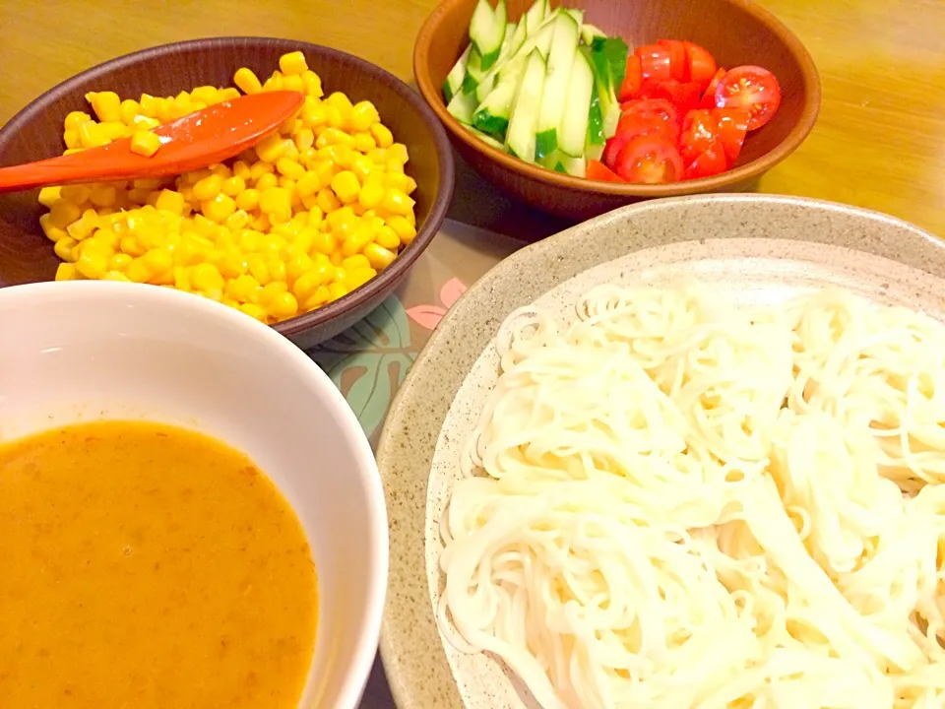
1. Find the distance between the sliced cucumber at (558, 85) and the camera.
approx. 39.8 centimeters
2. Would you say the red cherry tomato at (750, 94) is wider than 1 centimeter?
yes
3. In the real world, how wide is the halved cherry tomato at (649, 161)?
approx. 2.3 centimeters
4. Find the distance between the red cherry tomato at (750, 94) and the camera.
approx. 41.4 centimeters
